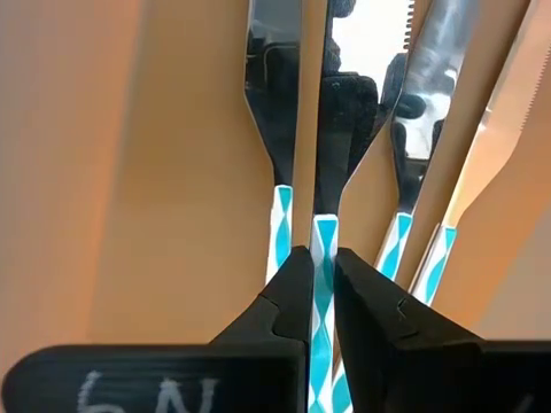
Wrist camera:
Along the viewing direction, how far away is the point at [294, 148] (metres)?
The z-distance from the camera to the point at [294, 148] is 0.136 m.

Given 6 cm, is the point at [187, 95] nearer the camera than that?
no

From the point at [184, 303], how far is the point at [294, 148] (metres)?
Between the point at [184, 303] and the point at [294, 148], the distance is 0.081 m.

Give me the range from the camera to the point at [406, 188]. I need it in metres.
Seen from the camera, the point at [406, 188] lies at a depth of 0.143 m.

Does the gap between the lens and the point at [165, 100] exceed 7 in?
no

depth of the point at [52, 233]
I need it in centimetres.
Along the camera's viewing axis, the point at [52, 233] is 14.4 cm out.

